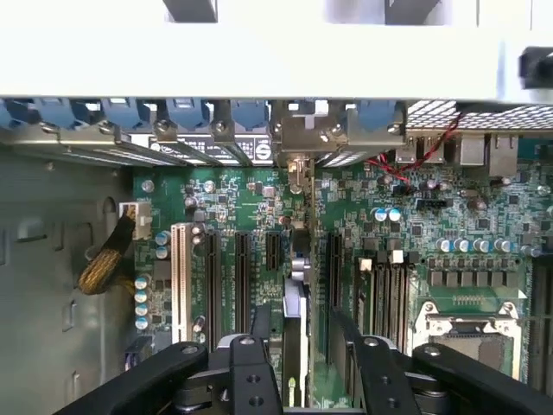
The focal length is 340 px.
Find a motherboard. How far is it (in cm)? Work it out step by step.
Position in the image: (425, 259)
Edge pixels: (135, 295), (532, 266)
Size in pixels = √((532 − 135)² + (295 − 266)²) = 398 px
Actual size ≈ 27.3 cm
Depth = focal length × actual size / size in pixels = 340 × 27.3 / 398 = 23.3 cm
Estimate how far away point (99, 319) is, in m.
0.199
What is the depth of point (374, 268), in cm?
22.2
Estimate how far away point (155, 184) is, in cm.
23.0
